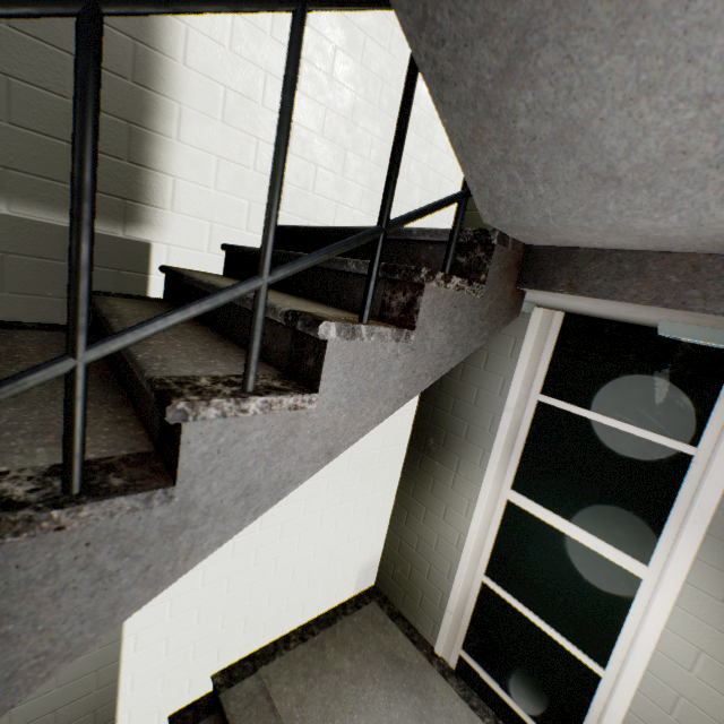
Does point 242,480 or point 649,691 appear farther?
point 649,691

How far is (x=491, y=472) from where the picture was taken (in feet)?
10.1

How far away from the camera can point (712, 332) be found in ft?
4.50

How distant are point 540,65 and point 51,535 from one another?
3.84ft

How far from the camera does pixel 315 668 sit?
123 inches

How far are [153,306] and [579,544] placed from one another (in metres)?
3.28

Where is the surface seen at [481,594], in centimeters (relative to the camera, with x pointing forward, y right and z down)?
(336, 111, 216)

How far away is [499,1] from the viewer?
0.61m

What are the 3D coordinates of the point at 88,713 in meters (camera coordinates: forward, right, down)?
(2.34, -1.76, 2.27)

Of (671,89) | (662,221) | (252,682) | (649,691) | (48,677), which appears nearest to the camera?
(671,89)

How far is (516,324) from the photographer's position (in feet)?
9.68

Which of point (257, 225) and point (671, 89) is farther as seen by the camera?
point (257, 225)

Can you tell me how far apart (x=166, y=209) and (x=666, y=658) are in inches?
154

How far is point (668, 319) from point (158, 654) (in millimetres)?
3626

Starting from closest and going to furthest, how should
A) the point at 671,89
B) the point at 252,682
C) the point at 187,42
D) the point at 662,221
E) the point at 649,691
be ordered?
the point at 671,89 < the point at 662,221 < the point at 187,42 < the point at 649,691 < the point at 252,682

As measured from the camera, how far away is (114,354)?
126 centimetres

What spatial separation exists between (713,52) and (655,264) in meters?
0.63

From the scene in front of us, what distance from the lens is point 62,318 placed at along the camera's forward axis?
170 cm

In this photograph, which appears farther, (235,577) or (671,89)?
(235,577)

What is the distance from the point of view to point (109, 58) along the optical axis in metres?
1.56

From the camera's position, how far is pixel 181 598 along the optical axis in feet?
8.36

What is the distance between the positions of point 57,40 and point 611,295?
89.9 inches

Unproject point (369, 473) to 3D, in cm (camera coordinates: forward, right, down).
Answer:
(352, 7, 108)
